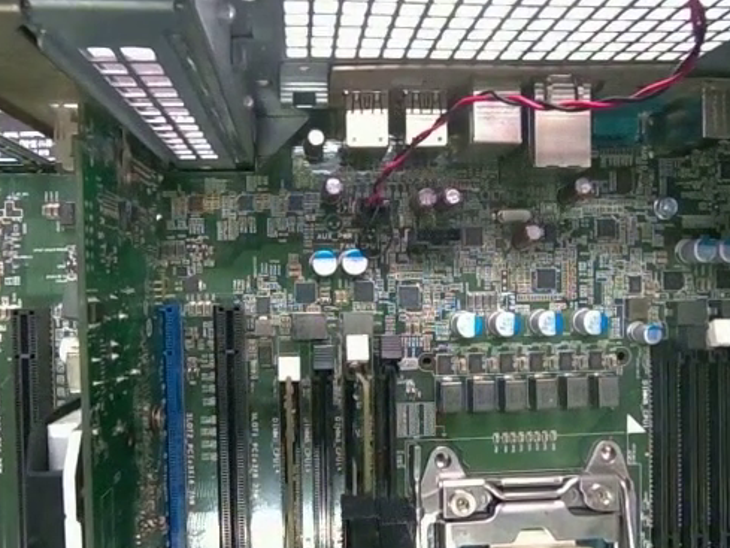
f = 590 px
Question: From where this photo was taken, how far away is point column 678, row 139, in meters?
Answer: 0.193 m.

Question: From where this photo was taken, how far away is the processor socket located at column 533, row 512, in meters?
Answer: 0.191 m.

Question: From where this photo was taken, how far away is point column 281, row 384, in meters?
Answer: 0.181 m.

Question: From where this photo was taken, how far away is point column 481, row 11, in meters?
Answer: 0.132 m.

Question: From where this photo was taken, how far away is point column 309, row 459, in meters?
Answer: 0.187 m.

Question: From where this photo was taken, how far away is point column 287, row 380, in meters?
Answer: 0.170 m.

